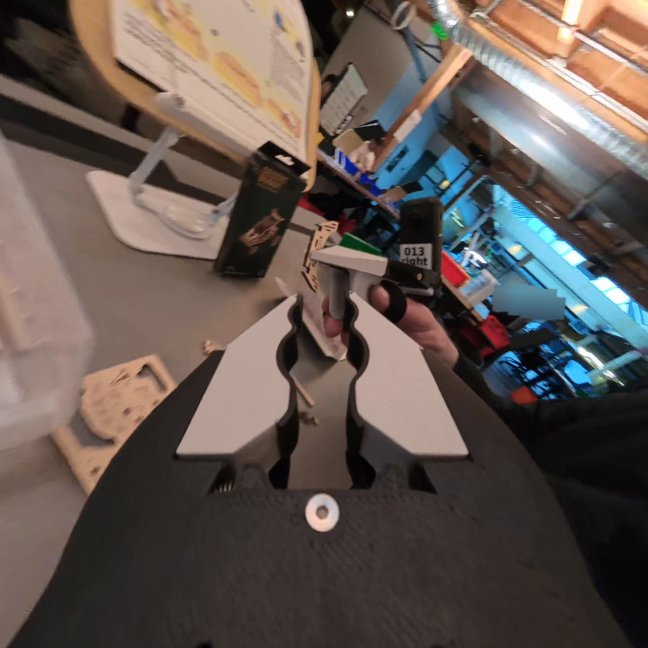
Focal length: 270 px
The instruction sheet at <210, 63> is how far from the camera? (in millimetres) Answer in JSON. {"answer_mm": 323}
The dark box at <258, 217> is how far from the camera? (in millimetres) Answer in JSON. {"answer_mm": 406}
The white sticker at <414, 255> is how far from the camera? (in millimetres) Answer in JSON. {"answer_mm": 311}
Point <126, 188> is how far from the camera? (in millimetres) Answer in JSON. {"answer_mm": 421}
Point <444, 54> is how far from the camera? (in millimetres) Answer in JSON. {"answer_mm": 4543}
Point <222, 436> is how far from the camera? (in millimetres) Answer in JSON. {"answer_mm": 66}
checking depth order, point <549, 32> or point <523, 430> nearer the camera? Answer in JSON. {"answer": "point <523, 430>"}
